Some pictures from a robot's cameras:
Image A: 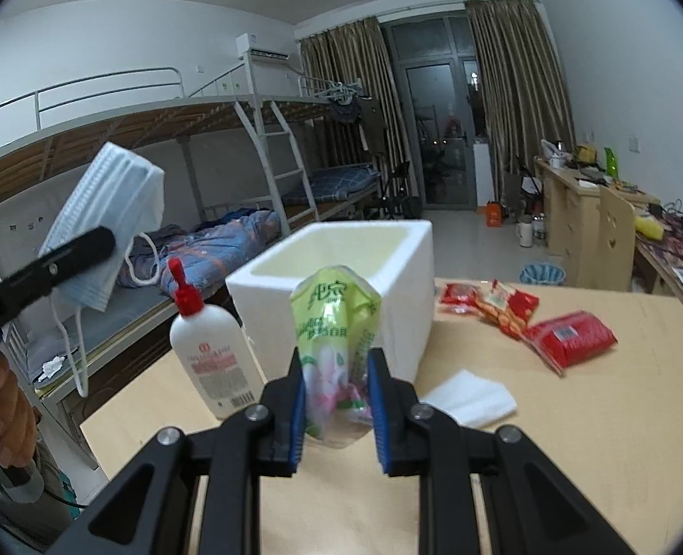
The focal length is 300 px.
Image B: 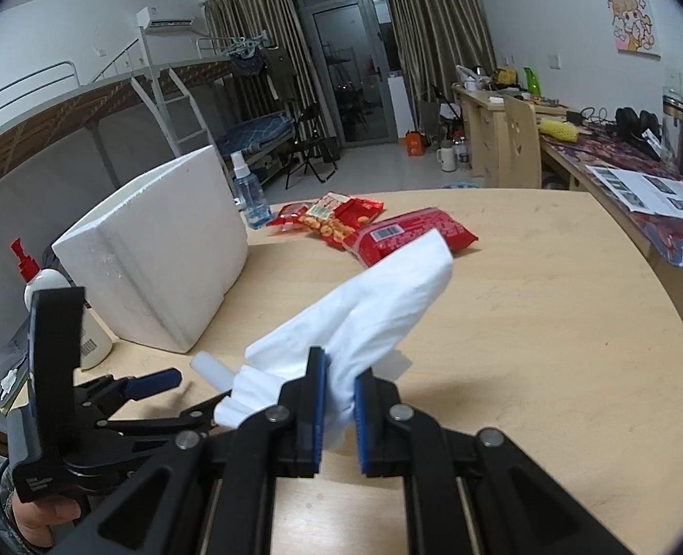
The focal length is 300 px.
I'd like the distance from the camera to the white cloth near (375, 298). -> 0.4 feet
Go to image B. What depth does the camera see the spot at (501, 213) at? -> 1.1 feet
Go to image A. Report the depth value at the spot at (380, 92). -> 10.4 feet
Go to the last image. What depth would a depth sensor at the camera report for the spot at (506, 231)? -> 1.0 feet
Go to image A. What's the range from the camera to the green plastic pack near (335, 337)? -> 0.4 feet
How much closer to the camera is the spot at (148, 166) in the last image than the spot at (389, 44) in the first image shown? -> 1.9 feet
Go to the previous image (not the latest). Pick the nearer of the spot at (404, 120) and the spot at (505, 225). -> The spot at (505, 225)
